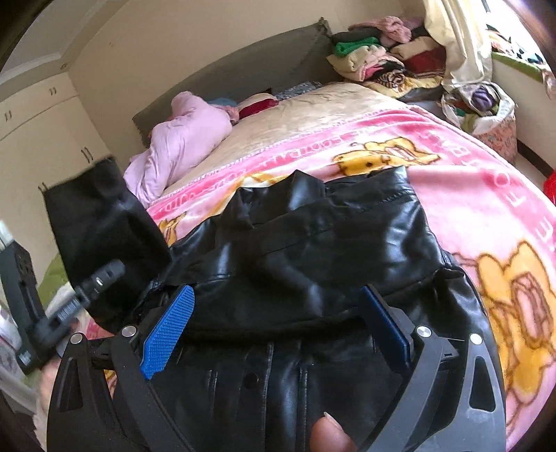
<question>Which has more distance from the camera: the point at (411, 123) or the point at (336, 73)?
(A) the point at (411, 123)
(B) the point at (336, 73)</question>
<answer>B</answer>
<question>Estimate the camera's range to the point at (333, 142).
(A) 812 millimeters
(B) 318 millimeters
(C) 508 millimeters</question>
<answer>C</answer>
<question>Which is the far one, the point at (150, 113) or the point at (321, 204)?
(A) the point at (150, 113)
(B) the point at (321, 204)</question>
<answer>A</answer>
